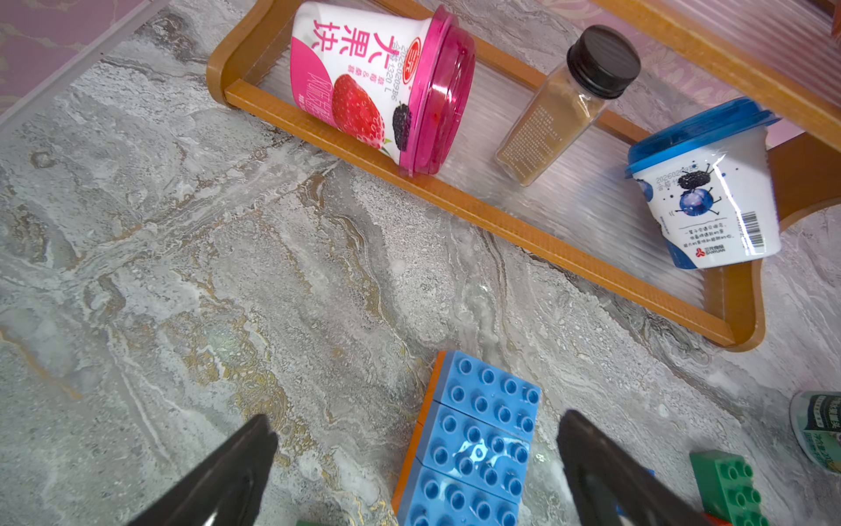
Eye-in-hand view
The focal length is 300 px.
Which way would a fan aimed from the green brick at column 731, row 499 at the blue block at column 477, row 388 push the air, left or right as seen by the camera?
left
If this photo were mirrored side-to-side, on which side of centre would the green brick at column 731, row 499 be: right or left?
left
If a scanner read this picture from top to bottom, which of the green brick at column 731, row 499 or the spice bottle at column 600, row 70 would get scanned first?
the spice bottle
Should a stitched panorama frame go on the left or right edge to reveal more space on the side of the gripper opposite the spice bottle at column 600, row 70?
left
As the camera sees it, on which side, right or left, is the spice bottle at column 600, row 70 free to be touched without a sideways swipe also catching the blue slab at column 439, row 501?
right
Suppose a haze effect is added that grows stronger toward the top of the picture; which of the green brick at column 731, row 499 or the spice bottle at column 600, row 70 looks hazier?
the spice bottle
